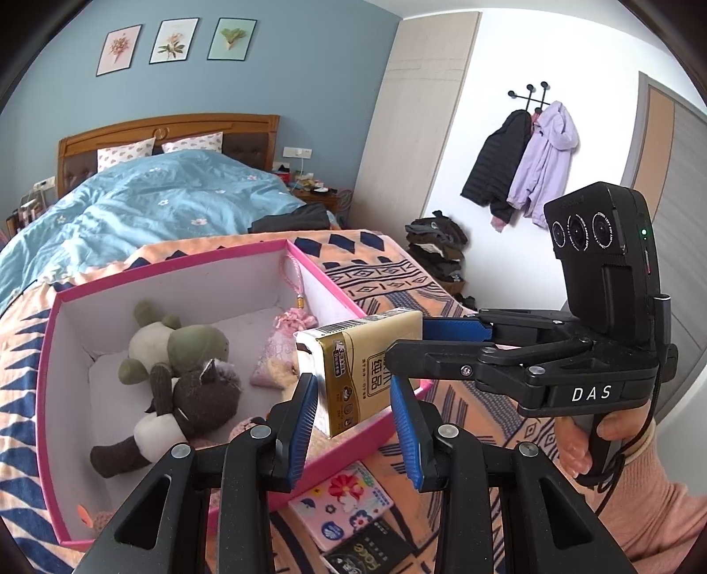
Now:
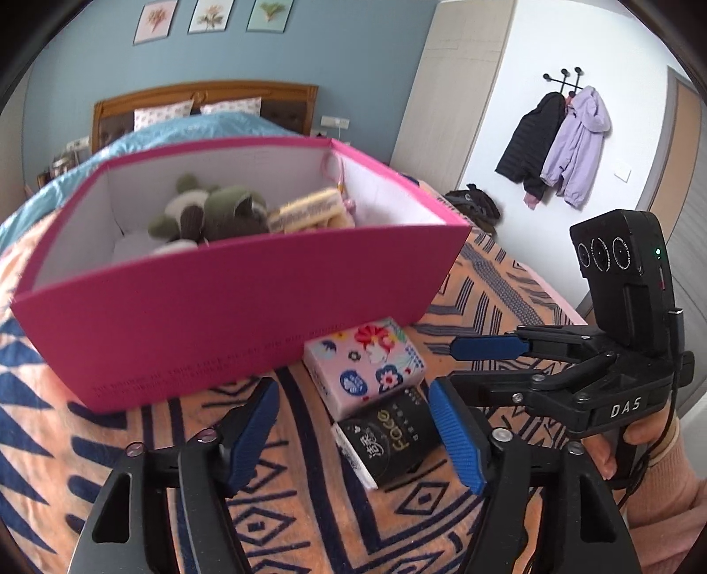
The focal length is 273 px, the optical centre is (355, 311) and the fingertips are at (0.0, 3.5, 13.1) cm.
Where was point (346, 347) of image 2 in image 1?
[322, 502]
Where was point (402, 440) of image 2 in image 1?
[375, 563]
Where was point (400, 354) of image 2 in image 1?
[368, 498]
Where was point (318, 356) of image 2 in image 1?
[301, 514]
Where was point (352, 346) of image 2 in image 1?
[328, 500]
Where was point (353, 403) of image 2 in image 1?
[334, 545]
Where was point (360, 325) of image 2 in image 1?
[332, 476]
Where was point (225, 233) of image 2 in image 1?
[196, 406]
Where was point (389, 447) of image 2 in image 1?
[365, 569]
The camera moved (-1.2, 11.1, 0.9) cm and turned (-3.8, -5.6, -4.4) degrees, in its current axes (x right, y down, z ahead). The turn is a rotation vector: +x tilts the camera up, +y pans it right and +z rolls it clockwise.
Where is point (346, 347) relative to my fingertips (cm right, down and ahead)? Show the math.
Same point in image 1: (322, 502)
Lens distortion: too large to triangulate
Estimated depth ≈ 17.6 cm
Right of the camera = (x - centre x) * depth / focal length = (346 - 355) * 17.6 / 273 = -0.6 cm
Down from the camera = (y - centre y) * depth / focal length = (347 - 311) * 17.6 / 273 = 2.3 cm
Offset = (right, down, depth) - fingertips = (-0.6, 2.3, 17.6) - (0.0, 3.5, 13.1) = (-0.6, -1.2, 4.5) cm
Would the fingertips close on that exact spot? no
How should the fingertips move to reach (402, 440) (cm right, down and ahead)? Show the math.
Same point in image 1: (375, 563)
Lens distortion: too large to triangulate
Estimated depth ≈ 14.6 cm
Right of the camera ≈ 2.8 cm
Down from the camera ≈ 7.6 cm
Offset = (right, down, depth) - fingertips = (2.8, 7.6, 14.6) - (0.0, 3.5, 13.1) = (2.8, 4.1, 1.5) cm
Would the fingertips close on that exact spot? no
